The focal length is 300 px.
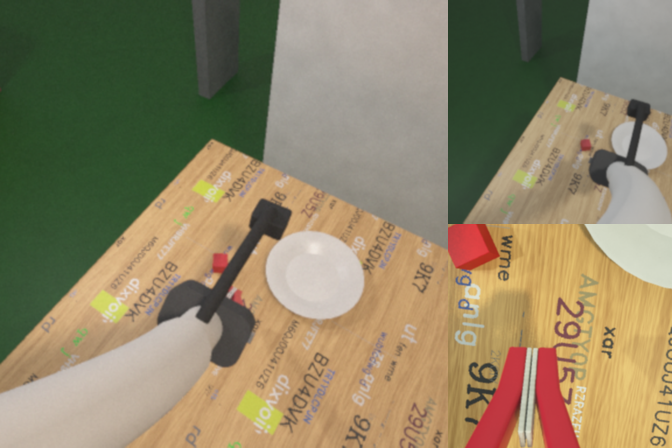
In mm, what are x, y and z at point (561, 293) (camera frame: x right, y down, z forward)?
(1, -30, 210)

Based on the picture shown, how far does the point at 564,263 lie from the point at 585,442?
0.436 ft

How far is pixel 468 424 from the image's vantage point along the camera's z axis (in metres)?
0.23

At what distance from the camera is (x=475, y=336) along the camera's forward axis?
0.721 feet

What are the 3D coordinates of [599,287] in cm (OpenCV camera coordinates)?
(2.8, -3.4, 20.6)

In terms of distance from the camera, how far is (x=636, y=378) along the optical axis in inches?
8.43

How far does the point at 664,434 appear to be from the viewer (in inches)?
8.60

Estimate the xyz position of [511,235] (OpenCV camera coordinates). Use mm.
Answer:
(-34, -70, 206)

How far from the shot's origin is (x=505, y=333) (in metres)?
0.22

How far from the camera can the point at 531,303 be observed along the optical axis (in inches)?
8.37

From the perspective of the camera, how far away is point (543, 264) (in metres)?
0.21

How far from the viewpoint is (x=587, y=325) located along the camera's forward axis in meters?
0.21

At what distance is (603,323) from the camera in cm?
21.0
